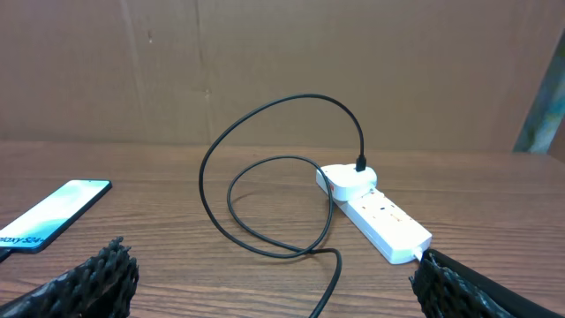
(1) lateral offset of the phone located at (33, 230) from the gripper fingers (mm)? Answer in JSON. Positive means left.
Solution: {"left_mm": 320}
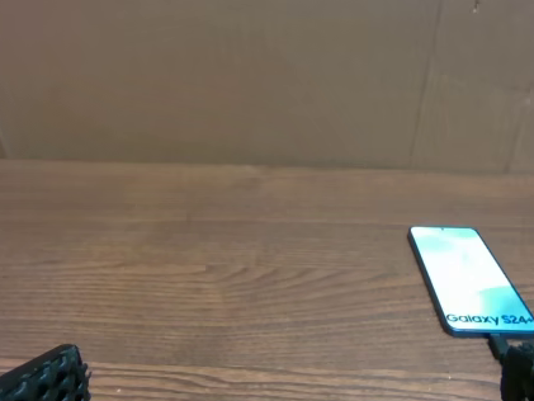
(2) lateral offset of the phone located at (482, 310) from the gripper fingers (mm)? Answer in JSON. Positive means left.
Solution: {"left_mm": -164}
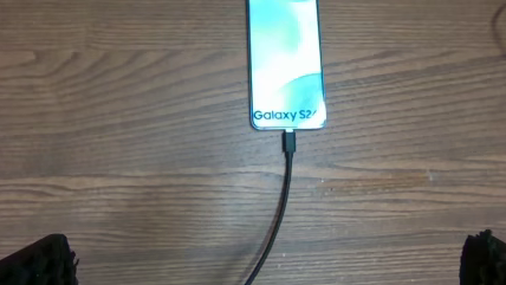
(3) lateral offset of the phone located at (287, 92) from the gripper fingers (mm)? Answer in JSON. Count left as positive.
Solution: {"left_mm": -27}
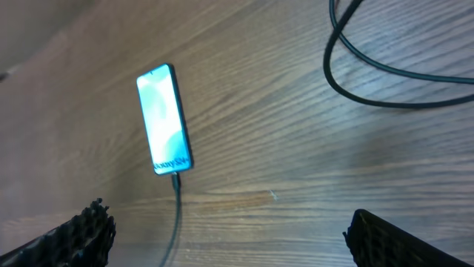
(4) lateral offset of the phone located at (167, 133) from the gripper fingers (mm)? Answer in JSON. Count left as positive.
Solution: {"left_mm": 103}
